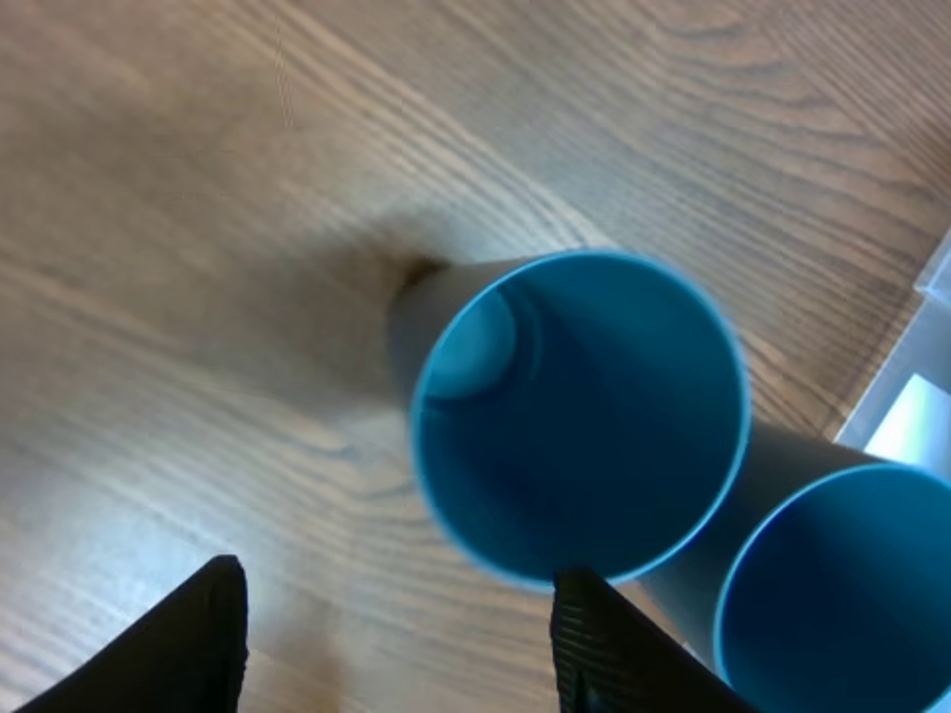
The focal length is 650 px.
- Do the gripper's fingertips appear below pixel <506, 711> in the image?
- no
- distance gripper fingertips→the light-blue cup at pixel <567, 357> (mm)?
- approx. 204 mm
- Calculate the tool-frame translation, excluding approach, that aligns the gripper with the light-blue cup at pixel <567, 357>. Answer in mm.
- right: 71 mm; down: 52 mm
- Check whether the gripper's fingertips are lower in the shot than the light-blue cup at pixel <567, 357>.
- yes
